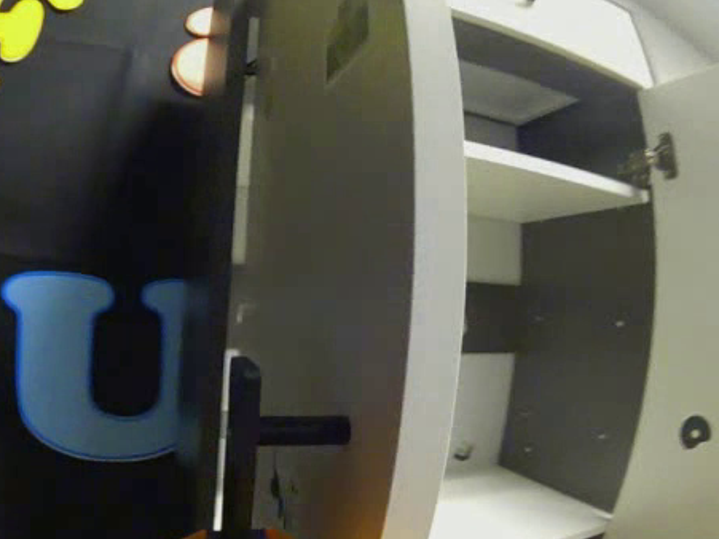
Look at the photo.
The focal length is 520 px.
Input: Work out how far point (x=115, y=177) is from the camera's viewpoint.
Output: 25.2 in
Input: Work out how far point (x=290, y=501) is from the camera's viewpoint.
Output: 7.4 in
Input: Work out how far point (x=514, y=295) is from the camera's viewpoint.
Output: 31.8 in
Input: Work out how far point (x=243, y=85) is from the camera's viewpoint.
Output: 13.6 in
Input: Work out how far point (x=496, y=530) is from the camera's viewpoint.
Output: 20.7 in
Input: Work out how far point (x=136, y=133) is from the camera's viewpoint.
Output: 25.9 in
